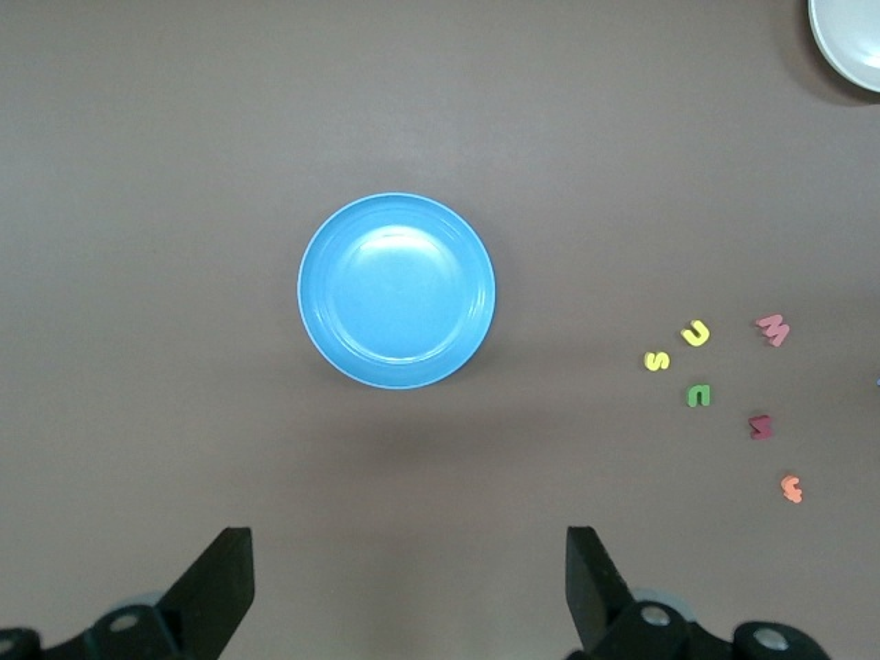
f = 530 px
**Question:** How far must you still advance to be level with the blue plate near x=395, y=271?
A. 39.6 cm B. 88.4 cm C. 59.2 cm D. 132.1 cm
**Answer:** A.

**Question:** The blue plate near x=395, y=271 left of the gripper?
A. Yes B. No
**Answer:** A.

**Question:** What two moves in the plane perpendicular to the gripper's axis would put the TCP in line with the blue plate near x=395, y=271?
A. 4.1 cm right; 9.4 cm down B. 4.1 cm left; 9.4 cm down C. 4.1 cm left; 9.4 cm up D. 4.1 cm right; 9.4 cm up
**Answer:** C.

